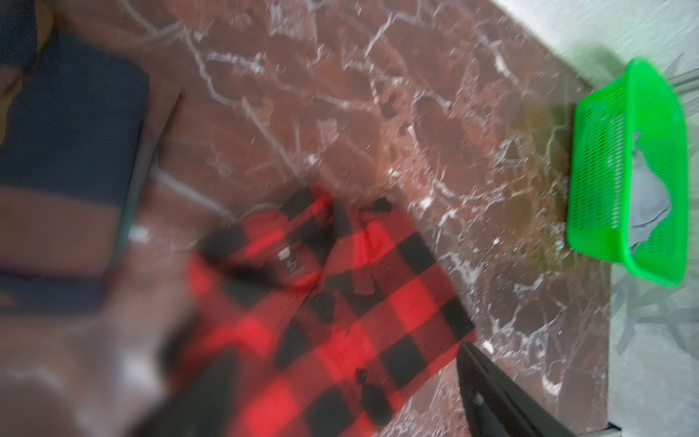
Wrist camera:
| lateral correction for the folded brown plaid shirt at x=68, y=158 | Left: 203 millimeters |
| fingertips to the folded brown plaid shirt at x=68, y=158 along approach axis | 120 millimeters |
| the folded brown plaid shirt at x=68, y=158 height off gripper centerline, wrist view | Up: 43 millimeters |
